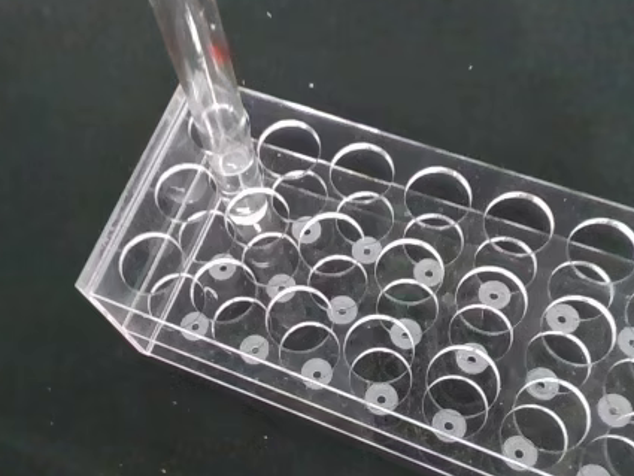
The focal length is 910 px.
Give the depth of point 317,387 relative to the camera.
A: 44.8 centimetres
B: 31.9 centimetres
-> B
Which is closer to the camera if you compare point 581,345 and point 419,5?
A: point 419,5
B: point 581,345
-> B
Distance from camera: which is greater, point 603,121 or point 173,118?
A: point 173,118
B: point 603,121
-> B
Tell me how far into the scene point 597,323 sits, measured from the camera.
A: 65.0 centimetres
B: 31.9 centimetres
-> B
How far away from the viewer does point 496,217 sit?
A: 66.2 centimetres
B: 30.2 centimetres
C: 13.7 centimetres
-> B
